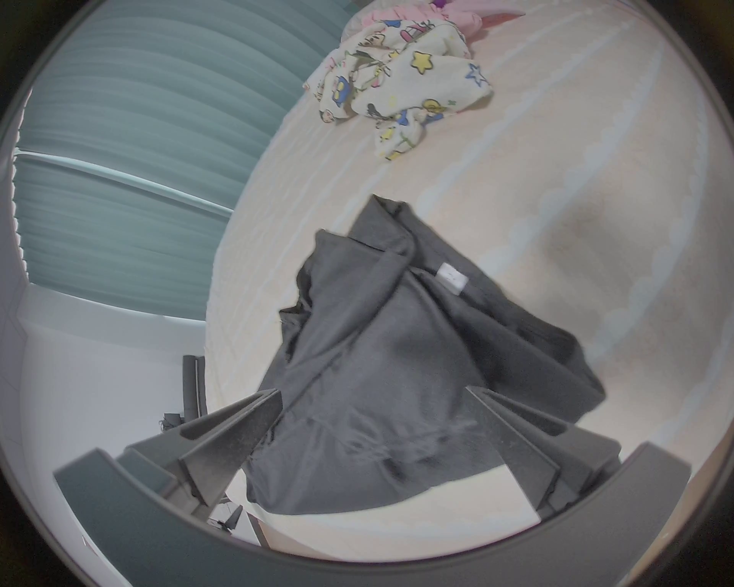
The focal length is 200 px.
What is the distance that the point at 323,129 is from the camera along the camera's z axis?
0.344 meters

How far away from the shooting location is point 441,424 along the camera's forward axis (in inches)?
4.05

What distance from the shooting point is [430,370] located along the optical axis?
117 millimetres

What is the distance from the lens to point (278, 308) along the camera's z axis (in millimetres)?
304

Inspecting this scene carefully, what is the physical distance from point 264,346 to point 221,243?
1.188 meters

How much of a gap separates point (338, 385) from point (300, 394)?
7.2 centimetres

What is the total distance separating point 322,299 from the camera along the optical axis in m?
0.205

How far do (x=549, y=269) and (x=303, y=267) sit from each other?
0.242 m

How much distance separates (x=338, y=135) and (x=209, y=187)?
4.793ft

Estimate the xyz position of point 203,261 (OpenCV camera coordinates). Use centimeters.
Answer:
(-154.6, -30.7, 153.9)

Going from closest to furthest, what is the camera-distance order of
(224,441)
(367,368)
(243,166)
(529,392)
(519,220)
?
(224,441)
(529,392)
(519,220)
(367,368)
(243,166)

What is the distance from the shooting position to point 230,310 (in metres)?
0.555

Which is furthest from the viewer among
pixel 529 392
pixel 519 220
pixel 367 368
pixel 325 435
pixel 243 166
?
pixel 243 166

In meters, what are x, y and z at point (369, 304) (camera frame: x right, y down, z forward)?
(0.002, 0.009, 0.155)

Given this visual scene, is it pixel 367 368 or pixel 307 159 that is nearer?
pixel 367 368

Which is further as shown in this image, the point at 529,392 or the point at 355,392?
the point at 355,392

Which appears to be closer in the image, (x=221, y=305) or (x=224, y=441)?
(x=224, y=441)

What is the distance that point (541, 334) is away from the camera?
0.283ft

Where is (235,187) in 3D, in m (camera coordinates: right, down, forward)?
(-0.978, -0.796, 1.208)

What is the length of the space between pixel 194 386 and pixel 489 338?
249.0cm

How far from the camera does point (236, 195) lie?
1.257m

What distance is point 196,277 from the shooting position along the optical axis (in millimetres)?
1625

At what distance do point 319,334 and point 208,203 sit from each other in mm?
1695
